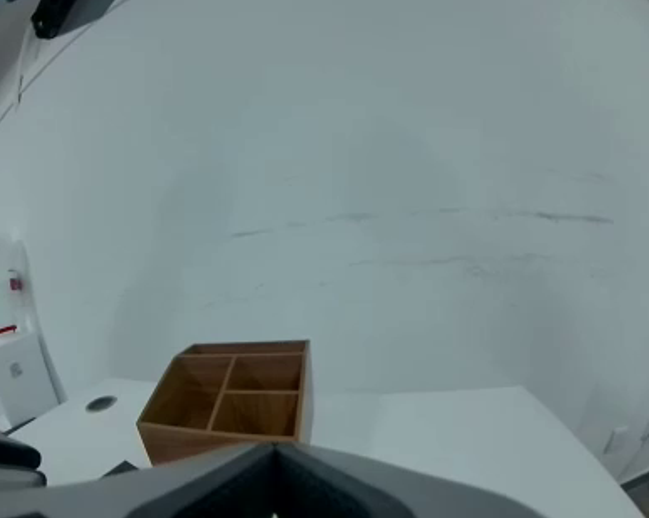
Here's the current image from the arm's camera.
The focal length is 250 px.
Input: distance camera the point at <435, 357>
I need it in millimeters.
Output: Approx. 573 mm.
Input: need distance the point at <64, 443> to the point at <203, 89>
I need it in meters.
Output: Approx. 0.876 m.
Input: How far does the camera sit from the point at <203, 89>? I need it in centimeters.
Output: Approx. 61.8 cm.
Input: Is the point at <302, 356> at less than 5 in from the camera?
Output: No.
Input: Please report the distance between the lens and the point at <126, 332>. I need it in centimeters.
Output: Approx. 64.1 cm.
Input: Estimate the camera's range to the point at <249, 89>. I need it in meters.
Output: Approx. 0.607 m.
